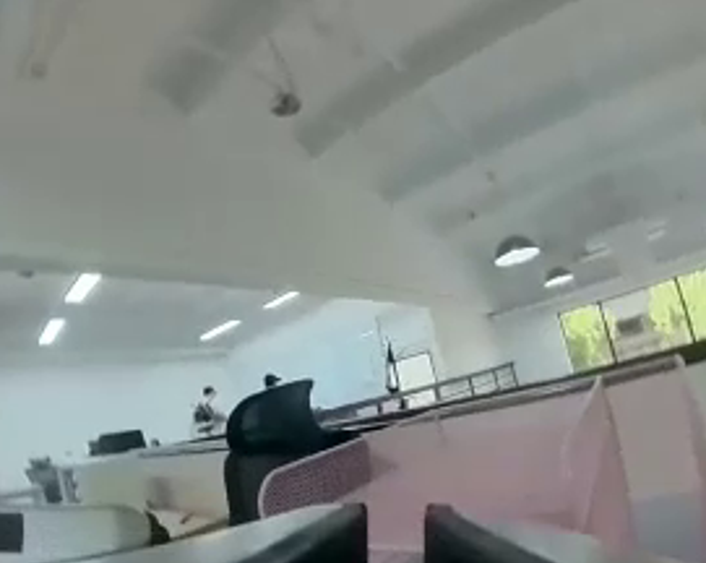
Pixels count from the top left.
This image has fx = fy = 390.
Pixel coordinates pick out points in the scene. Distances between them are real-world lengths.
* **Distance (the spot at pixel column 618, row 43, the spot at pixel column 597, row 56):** 8 inches
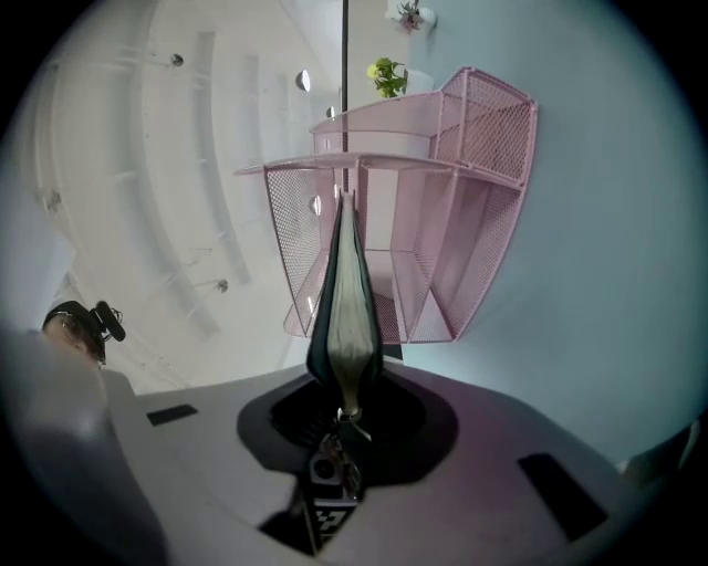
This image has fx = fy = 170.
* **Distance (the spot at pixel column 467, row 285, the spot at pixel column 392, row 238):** 12 inches
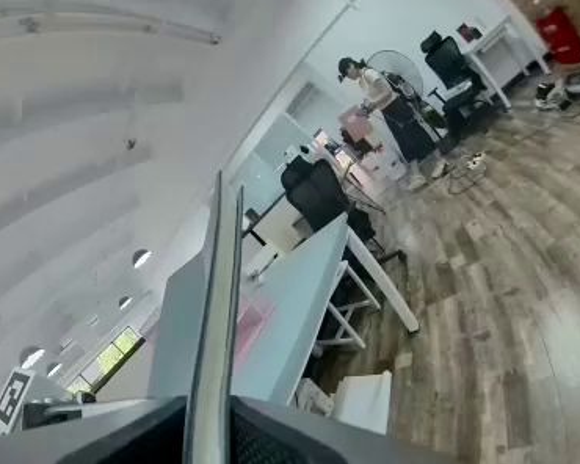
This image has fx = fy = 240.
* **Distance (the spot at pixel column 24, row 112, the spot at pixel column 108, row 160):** 66 inches
